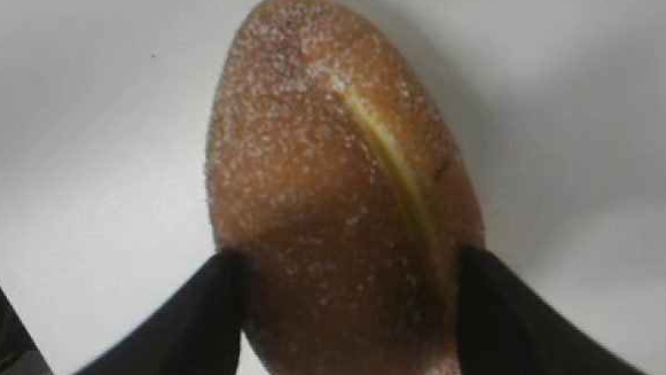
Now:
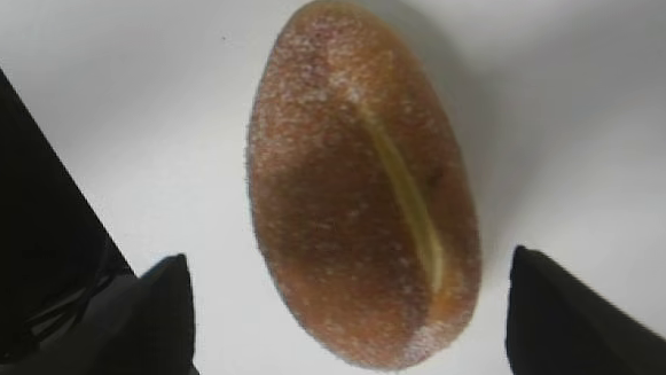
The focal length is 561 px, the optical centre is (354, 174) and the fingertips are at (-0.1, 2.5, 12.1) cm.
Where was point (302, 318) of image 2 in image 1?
[286, 372]
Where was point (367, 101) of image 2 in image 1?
[355, 87]
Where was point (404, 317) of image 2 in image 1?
[413, 354]
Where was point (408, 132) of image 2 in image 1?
[407, 118]
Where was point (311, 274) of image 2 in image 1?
[300, 308]
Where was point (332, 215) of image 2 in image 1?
[325, 225]
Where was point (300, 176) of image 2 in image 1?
[283, 180]
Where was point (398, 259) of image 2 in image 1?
[405, 277]
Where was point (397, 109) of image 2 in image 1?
[392, 93]
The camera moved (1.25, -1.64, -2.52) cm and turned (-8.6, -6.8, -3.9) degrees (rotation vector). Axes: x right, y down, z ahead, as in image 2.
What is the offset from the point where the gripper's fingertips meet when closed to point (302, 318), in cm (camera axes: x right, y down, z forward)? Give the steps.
Same point in image 1: (286, 372)
Lens distortion: small
Corrected for the turn = (286, 372) rotated by (8.6, 6.8, 3.9) degrees = (344, 278)
Disparity in x = 344 − 302 = 42 px
Pixels from centre = 344 − 354 = -10 px
Depth = (focal length × move right − pixels from centre × move ahead) ÷ disparity = (561 × 1.25 − (-10) × (-2.52)) ÷ 42 = (701.25 − 25.2) ÷ 42 = 676.05 ÷ 42 = 16.1 cm
Right of the camera = (x − centre x) × depth ÷ focal length = (302 − 354) × 16.1 ÷ 561 = -1.5 cm
Down from the camera = (y − centre y) × depth ÷ focal length = (318 − 174) × 16.1 ÷ 561 = 4.1 cm
Offset = (right, down, depth) − fingertips = (-1.5, 4.1, 16.1) − (-0.1, 2.5, 12.1) = (-1.4, 1.6, 4.0) cm
If I closed now, would that point be between the fingertips? no
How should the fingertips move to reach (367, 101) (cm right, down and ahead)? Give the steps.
Same point in image 1: (355, 87)
Lens distortion: small
Corrected for the turn = (355, 87) rotated by (8.6, 6.8, 3.9) degrees = (432, 0)
Disparity in y = 0 − 101 = -101 px
Pixels from centre = 0 − 174 = -174 px
Depth = (focal length × move down − pixels from centre × move ahead) ÷ disparity = (561 × (-1.64) − (-174) × (-2.52)) ÷ (-101) = (-920.04 − 438.48) ÷ (-101) = -1358.52 ÷ (-101) = 13.5 cm
Right of the camera = (x − centre x) × depth ÷ focal length = (367 − 354) × 13.5 ÷ 561 = 0.3 cm
Down from the camera = (y − centre y) × depth ÷ focal length = (101 − 174) × 13.5 ÷ 561 = -1.8 cm
Offset = (right, down, depth) − fingertips = (0.3, -1.8, 13.5) − (-0.1, 2.5, 12.1) = (0.4, -4.3, 1.4) cm
If I closed now, would that point be between the fingertips? no
